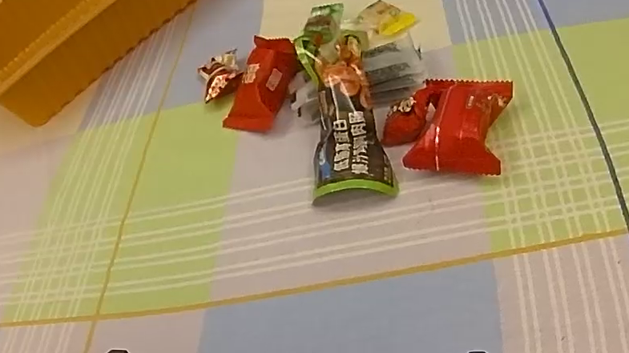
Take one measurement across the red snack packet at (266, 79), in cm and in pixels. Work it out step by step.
True size ≈ 6.4 cm
Edge pixels: (247, 130), (282, 38)
Size in pixels = √((282 - 247)² + (130 - 38)²) = 98 px
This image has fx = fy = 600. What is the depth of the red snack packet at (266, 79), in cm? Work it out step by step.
Depth = focal length × true size / size in pixels = 600 × 6.4 / 98 = 39.2 cm
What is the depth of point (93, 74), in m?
0.489
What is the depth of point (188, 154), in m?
0.392
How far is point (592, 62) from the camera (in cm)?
33.7
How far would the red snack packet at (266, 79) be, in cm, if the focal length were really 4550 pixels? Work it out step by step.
Depth = focal length × true size / size in pixels = 4550 × 6.4 / 98 = 297.1 cm
